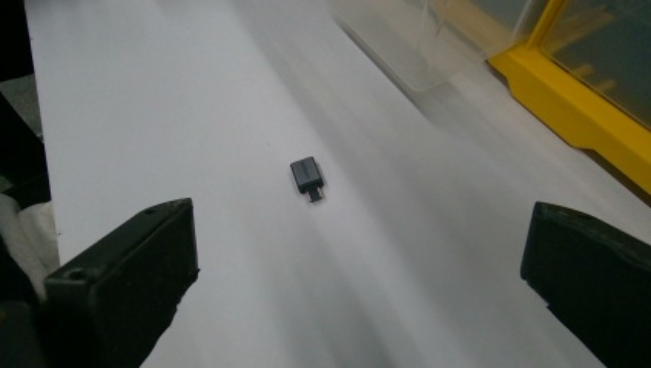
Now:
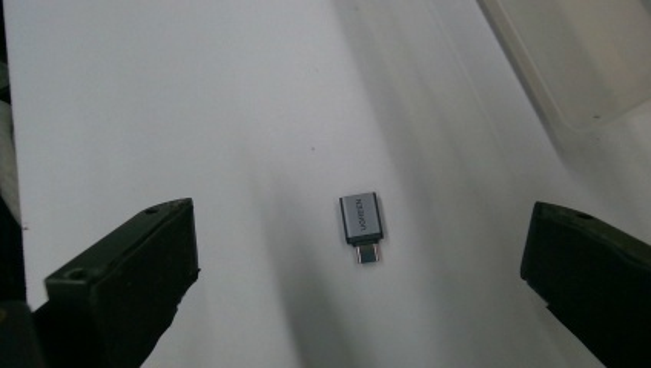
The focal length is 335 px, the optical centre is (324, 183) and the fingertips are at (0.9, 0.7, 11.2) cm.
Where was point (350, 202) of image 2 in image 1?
[297, 165]
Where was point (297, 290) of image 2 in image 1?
[270, 245]
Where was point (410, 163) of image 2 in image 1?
[333, 137]
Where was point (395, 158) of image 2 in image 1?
[323, 137]
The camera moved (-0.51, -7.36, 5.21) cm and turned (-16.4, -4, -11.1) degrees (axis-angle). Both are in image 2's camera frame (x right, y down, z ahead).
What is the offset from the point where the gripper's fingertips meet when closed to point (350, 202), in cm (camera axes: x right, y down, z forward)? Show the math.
Same point in image 1: (297, 165)
Lens distortion: small
Corrected for the turn = (297, 165) rotated by (16.4, 4, 11.1) degrees = (333, 62)
Shift in y = 62 - 202 = -140 px
Pixels from centre = 62 - 183 = -121 px
Depth = (focal length · move down - pixels from centre · move ahead) / shift = (335 · (-7.36) - (-121) · 5.21) / (-140) = (-2465.6 - (-630.41)) / (-140) = -1835.19 / (-140) = 13.1 cm
Right of the camera = (x - centre x) · depth / focal length = (350 - 324) · 13.1 / 335 = 1.0 cm
Down from the camera = (y - centre y) · depth / focal length = (202 - 183) · 13.1 / 335 = 0.7 cm
Offset = (right, down, depth) - fingertips = (1.0, 0.7, 13.1) - (0.9, 0.7, 11.2) = (0.1, 0.0, 1.9) cm
If I closed now, would that point be between the fingertips? no
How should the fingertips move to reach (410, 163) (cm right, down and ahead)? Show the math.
Same point in image 1: (333, 137)
Lens distortion: small
Corrected for the turn = (333, 137) rotated by (16.4, 4, 11.1) degrees = (378, 38)
Shift in y = 38 - 163 = -125 px
Pixels from centre = 38 - 183 = -145 px
Depth = (focal length · move down - pixels from centre · move ahead) / shift = (335 · (-7.36) - (-145) · 5.21) / (-125) = (-2465.6 - (-755.45)) / (-125) = -1710.15 / (-125) = 13.7 cm
Right of the camera = (x - centre x) · depth / focal length = (410 - 324) · 13.7 / 335 = 3.5 cm
Down from the camera = (y - centre y) · depth / focal length = (163 - 183) · 13.7 / 335 = -0.8 cm
Offset = (right, down, depth) - fingertips = (3.5, -0.8, 13.7) - (0.9, 0.7, 11.2) = (2.6, -1.5, 2.5) cm
If I closed now, would that point be between the fingertips? no
